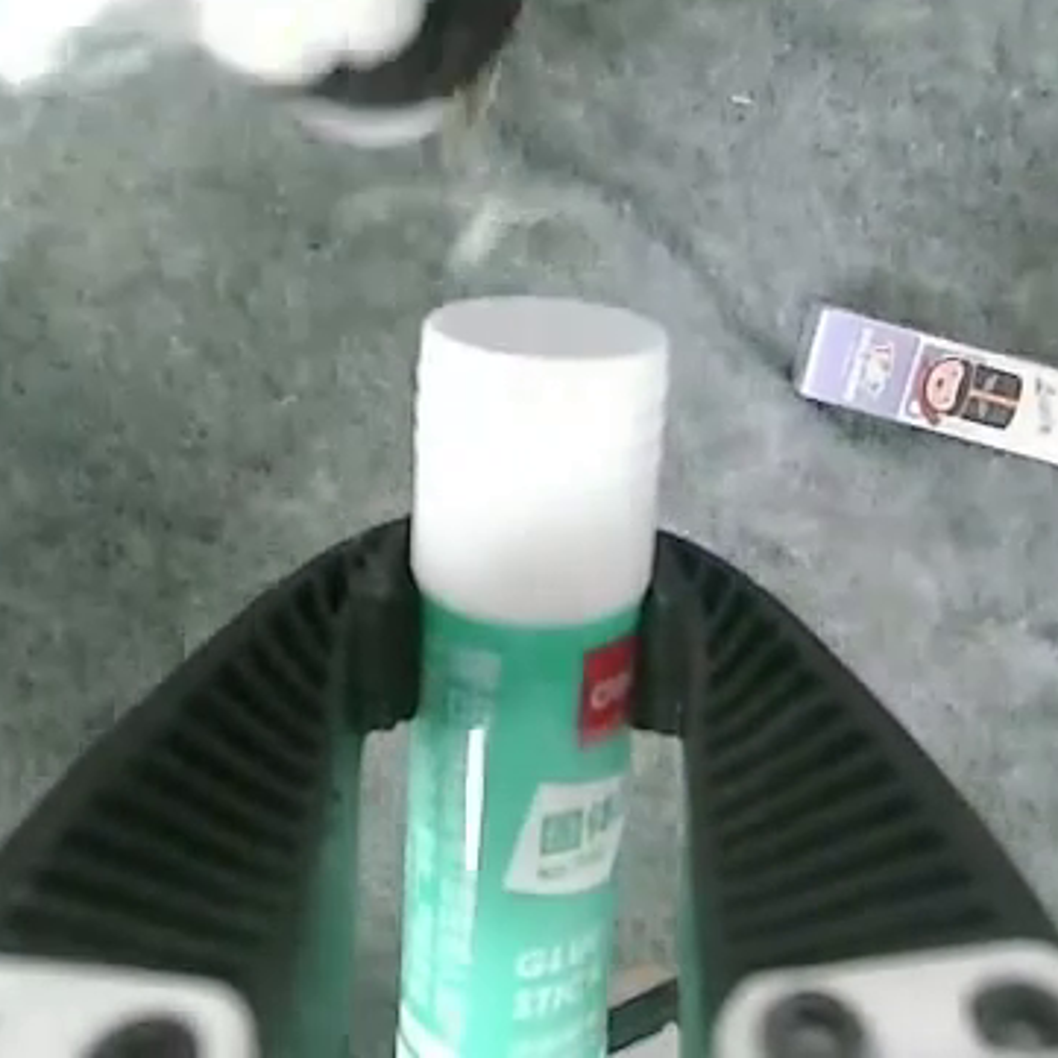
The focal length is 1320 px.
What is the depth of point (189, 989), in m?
0.08
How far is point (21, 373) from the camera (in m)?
0.26
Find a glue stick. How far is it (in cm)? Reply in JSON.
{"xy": [540, 411], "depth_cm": 11.4}
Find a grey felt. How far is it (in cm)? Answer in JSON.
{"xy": [1036, 4], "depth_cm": 22.8}
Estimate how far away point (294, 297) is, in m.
0.25
